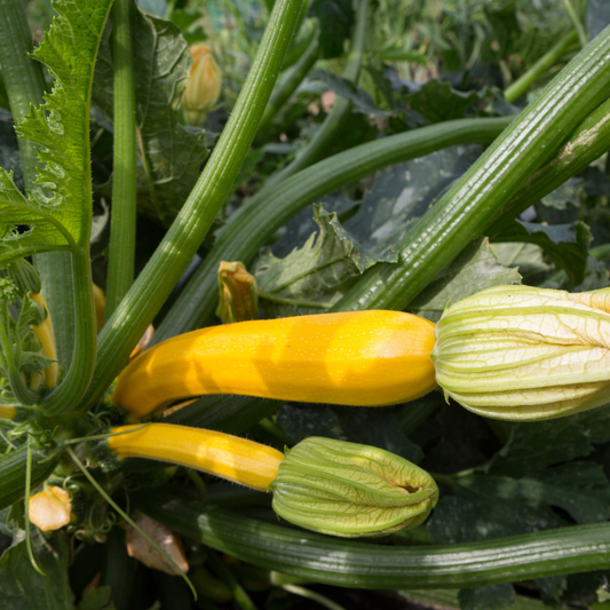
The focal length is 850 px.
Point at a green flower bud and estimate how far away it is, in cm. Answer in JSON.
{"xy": [351, 489], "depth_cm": 32.7}
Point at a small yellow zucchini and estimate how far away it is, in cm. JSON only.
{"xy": [288, 362], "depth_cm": 35.4}
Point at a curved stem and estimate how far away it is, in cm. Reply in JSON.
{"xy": [301, 197], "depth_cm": 45.9}
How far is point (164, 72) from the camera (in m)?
0.428
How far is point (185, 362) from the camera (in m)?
0.377
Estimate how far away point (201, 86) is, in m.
0.551
